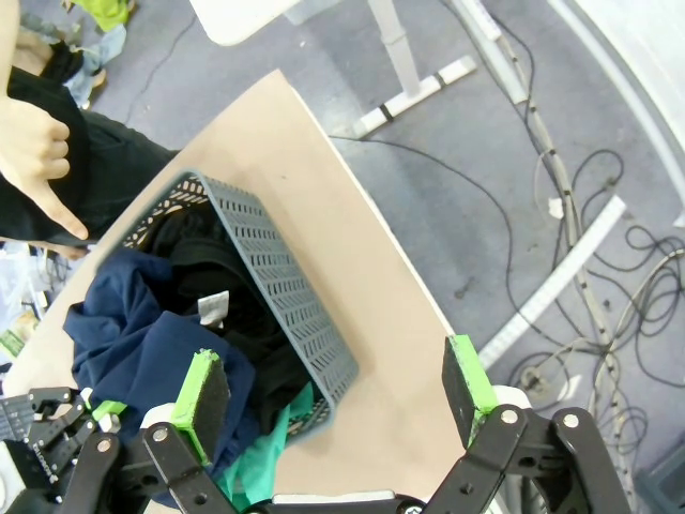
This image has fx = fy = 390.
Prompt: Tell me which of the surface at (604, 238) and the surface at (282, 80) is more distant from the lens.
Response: surface at (604, 238)

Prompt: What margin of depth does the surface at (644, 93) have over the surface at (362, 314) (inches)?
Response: 20.0

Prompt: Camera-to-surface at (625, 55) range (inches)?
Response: 37.4

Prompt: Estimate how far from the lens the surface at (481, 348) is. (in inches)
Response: 49.1

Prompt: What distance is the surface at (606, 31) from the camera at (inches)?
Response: 38.0

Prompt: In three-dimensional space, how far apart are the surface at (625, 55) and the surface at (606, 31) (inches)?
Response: 4.3

